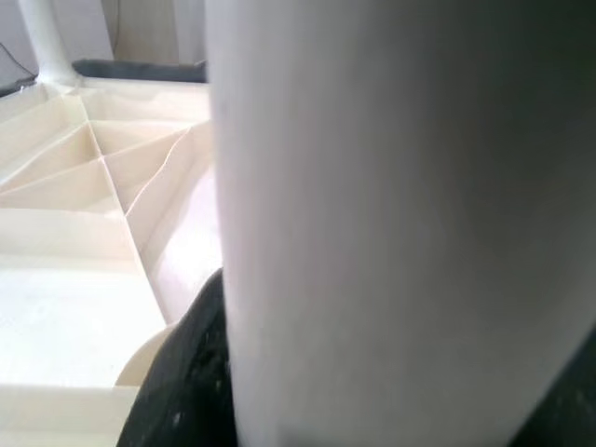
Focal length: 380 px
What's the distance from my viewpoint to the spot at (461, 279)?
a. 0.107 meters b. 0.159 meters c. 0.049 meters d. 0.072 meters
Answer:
c
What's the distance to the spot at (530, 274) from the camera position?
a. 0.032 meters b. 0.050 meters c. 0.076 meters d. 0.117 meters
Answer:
b
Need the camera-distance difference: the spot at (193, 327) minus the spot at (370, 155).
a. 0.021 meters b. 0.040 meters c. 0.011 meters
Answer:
a
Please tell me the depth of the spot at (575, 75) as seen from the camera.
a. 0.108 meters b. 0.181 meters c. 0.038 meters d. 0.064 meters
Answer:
c
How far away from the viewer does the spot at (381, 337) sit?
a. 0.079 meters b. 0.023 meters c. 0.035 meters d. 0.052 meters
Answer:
d
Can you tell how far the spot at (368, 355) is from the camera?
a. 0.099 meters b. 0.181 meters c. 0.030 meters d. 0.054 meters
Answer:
d
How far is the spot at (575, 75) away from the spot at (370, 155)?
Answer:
0.022 meters
